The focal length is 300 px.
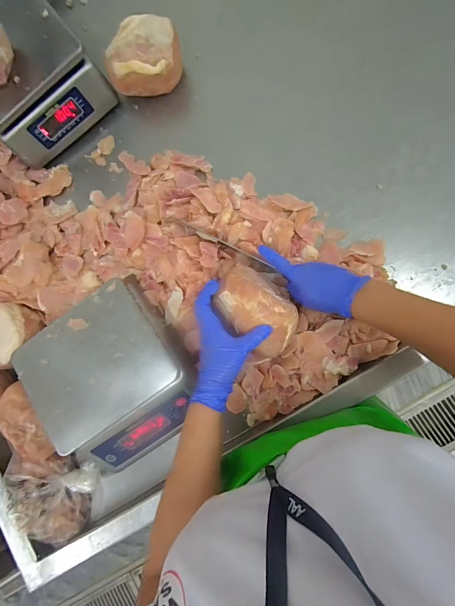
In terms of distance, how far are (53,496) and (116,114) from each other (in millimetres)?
743

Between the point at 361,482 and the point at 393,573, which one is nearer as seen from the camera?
the point at 393,573

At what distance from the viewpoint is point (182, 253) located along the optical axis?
1.713 ft

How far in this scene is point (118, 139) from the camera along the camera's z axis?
62.5cm

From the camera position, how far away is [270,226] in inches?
21.02

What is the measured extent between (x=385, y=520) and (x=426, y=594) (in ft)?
0.126

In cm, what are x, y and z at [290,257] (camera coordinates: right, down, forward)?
(11.1, -8.0, 52.8)

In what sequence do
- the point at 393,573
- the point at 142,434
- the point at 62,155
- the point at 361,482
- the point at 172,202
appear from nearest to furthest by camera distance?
the point at 393,573 → the point at 361,482 → the point at 142,434 → the point at 172,202 → the point at 62,155

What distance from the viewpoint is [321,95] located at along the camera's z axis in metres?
0.594

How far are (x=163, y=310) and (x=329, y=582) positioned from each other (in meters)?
0.425

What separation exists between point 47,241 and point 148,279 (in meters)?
0.242

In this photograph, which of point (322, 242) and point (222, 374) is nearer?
point (222, 374)

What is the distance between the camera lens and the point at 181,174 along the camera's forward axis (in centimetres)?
57.3

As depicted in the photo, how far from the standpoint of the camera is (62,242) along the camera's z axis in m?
0.599

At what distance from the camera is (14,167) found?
0.618 m

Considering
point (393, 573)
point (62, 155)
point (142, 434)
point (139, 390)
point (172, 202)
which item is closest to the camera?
point (393, 573)

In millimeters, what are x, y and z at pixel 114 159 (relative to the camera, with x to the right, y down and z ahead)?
(-236, -300, 623)

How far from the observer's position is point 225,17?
603 mm

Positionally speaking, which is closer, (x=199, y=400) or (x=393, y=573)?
(x=393, y=573)

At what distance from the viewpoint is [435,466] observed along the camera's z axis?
8.07 inches

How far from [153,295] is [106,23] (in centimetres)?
63.9

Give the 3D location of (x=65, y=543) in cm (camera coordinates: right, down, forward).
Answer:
(-27.7, 41.1, 51.2)

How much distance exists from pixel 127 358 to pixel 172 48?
0.557 meters
